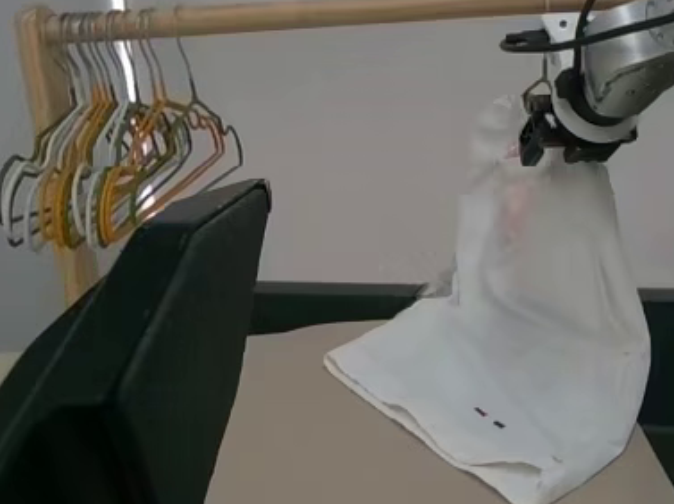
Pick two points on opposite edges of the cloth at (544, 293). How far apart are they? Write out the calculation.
Physical size ≈ 25.1 cm
Opposite edges: (438, 455), (612, 191)
Size in the image = sqrt((612 - 438)^2 + (455 - 191)^2) = 316 px
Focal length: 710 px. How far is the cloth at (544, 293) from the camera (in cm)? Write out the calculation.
Distance = focal length * physical size / size in the image = 710 * 25.1 / 316 = 56.4 cm
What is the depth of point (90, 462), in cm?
6.3
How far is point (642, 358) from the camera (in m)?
0.557
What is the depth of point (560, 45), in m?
0.490
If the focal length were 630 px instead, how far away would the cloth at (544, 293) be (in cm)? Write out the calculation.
Distance = focal length * physical size / size in the image = 630 * 25.1 / 316 = 50.0 cm
